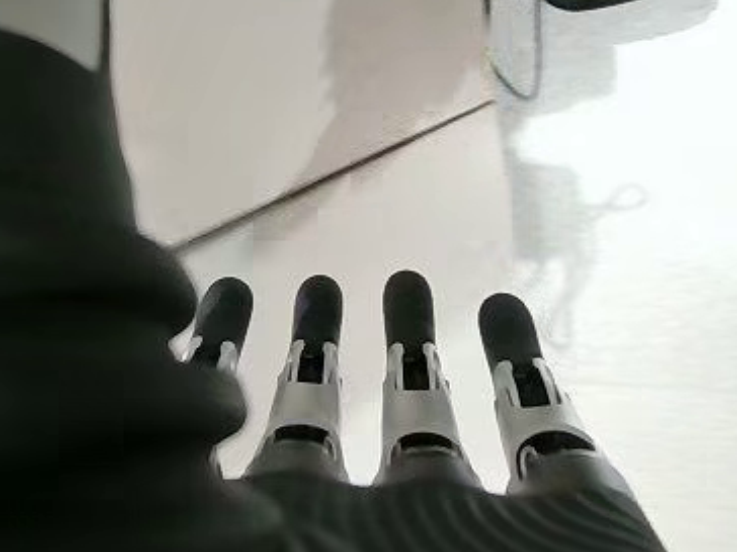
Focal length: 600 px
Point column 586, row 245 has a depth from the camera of 0.615 meters.
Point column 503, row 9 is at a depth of 0.576 meters.
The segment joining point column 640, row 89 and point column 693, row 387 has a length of 0.292 meters.
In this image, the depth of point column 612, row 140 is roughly 0.578 meters.
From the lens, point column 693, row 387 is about 0.616 meters away.
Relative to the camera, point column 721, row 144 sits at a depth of 0.547 meters.
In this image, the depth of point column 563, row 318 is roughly 0.645 meters.
